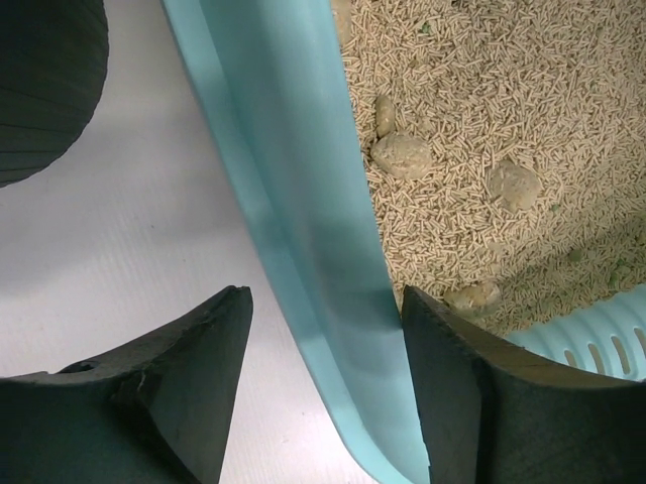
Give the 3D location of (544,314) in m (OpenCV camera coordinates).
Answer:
(0.161, 0.050, 0.286)

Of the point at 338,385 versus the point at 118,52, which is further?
the point at 118,52

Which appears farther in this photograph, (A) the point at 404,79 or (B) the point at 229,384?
(A) the point at 404,79

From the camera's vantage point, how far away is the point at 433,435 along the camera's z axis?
4.24 inches

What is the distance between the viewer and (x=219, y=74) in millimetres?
149

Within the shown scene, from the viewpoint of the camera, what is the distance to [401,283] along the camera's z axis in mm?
231

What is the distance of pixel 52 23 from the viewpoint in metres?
0.158

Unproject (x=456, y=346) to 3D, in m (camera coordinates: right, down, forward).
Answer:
(0.030, 0.023, 0.088)

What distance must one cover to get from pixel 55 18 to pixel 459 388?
0.199m

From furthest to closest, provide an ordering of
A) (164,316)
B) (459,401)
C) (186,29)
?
(164,316)
(186,29)
(459,401)

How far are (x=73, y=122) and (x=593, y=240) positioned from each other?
1.111ft

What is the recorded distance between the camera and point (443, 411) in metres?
0.098

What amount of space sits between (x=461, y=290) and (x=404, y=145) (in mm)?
95

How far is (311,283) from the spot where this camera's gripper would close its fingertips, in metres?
0.010

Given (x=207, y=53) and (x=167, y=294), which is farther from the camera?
(x=167, y=294)

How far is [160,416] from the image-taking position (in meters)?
0.074

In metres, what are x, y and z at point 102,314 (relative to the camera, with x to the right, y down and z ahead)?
(-0.141, 0.043, 0.250)

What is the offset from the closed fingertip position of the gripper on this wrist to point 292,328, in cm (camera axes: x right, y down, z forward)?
(-1.4, 1.8, 2.4)

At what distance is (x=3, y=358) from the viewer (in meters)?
0.246

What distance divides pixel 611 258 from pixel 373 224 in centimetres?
24.9

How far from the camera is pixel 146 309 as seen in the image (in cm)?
25.4

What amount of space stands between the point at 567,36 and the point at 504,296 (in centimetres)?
17.1

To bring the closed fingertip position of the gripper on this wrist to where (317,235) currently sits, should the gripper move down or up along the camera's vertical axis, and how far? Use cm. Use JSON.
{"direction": "up", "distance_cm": 2.2}

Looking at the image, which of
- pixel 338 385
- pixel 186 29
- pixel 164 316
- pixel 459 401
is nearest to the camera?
pixel 459 401

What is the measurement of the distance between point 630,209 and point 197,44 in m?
0.301

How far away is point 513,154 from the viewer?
0.233m

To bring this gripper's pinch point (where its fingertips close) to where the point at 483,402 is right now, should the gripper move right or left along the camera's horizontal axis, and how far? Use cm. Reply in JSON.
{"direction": "right", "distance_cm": 3.0}
